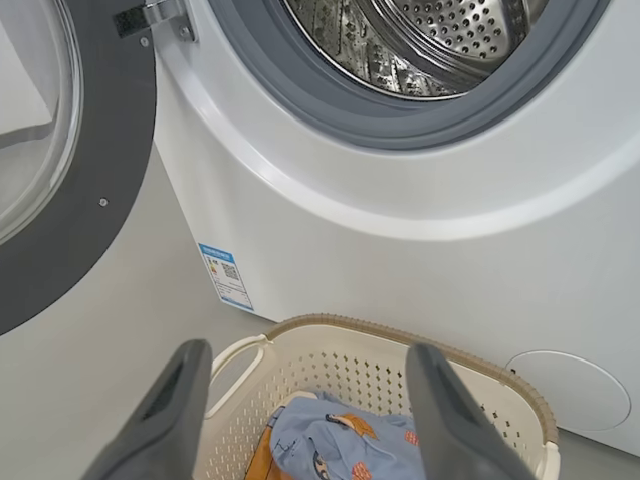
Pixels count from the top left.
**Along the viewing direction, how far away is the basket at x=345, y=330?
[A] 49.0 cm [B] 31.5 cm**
A

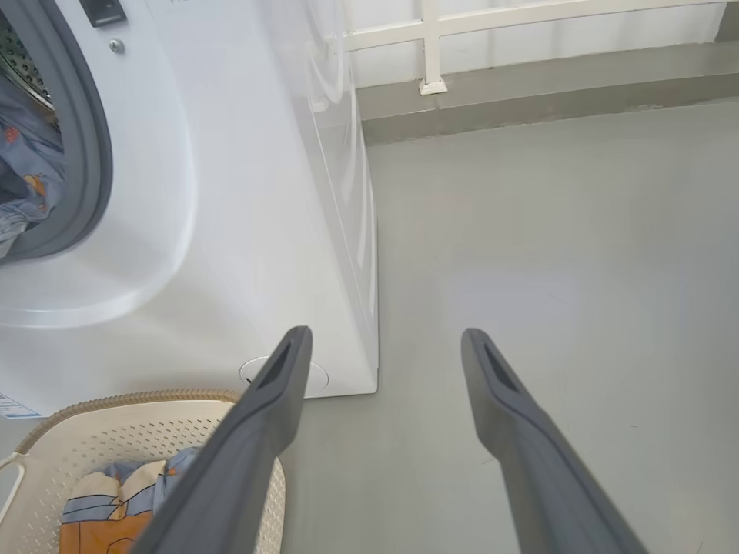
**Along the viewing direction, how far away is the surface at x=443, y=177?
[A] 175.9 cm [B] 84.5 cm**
B

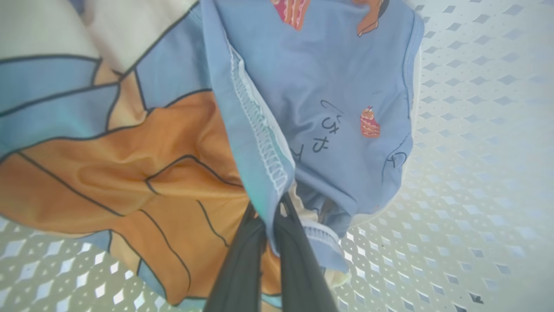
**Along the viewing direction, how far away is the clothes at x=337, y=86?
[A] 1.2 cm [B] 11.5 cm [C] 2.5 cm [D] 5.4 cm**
B

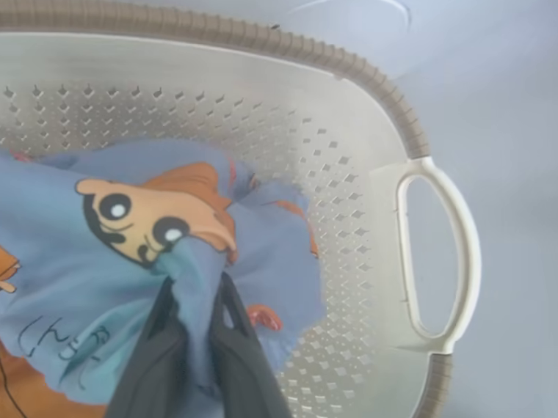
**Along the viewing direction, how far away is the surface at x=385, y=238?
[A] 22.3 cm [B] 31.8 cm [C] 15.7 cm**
A

